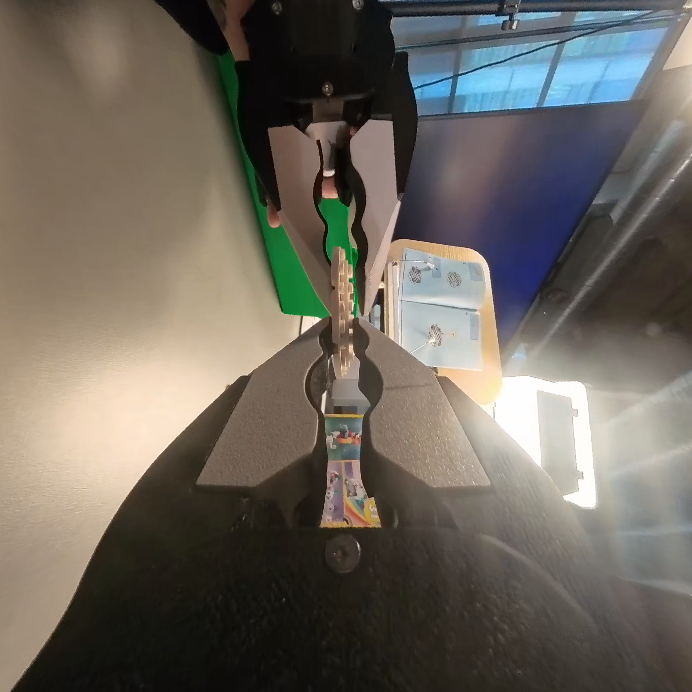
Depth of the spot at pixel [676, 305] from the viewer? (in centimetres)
235.3 centimetres.
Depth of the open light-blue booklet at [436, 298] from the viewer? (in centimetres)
59.1 centimetres.
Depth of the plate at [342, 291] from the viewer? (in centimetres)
12.2 centimetres.
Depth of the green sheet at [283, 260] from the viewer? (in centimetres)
35.4 centimetres.
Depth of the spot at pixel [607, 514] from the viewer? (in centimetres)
258.2 centimetres.
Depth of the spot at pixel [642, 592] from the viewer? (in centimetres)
272.3 centimetres.
